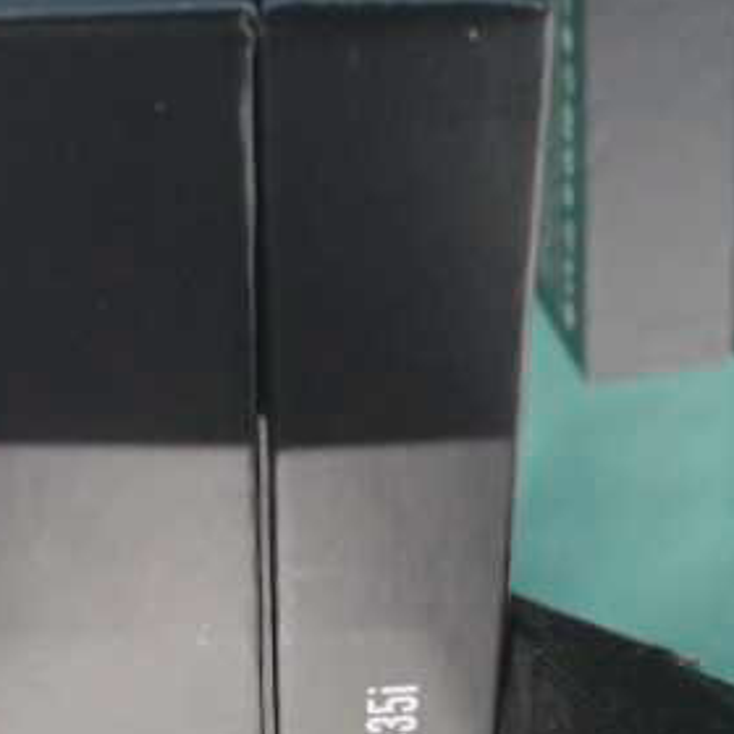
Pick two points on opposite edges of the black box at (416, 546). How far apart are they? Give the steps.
True size: about 2.0 cm
Edge pixels: (273, 546), (507, 546)
Size in pixels = 507 - 273 = 234 px
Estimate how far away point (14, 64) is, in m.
0.121
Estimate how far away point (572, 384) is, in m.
0.458
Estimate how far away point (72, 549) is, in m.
0.144
